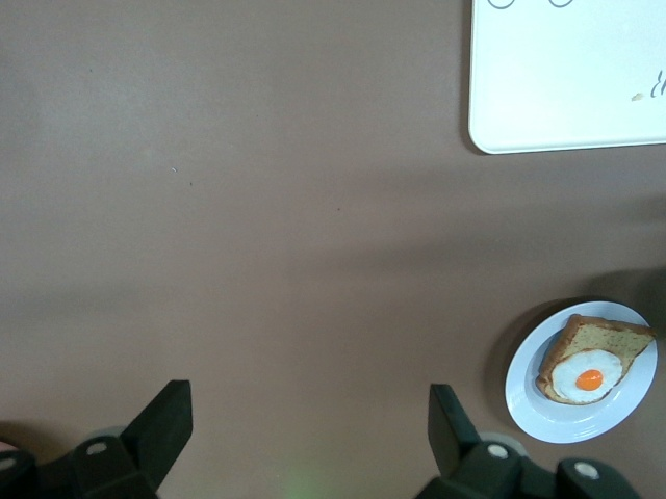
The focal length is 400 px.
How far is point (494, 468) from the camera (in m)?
0.099
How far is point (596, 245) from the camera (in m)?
0.533
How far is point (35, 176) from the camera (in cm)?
43.3
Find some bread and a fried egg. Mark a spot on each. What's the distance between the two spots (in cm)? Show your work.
Bread: pixel (625, 340), depth: about 52.2 cm
Fried egg: pixel (586, 374), depth: about 53.3 cm
Difference in the image plane: about 6.6 cm
Depth difference = 53.3 - 52.2 = 1.1 cm
Distance = sqrt(difference in the image plane^2 + depth difference^2) = sqrt(6.6^2 + 1.1^2) = 6.7 cm
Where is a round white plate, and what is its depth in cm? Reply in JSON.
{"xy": [552, 421], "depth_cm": 57.0}
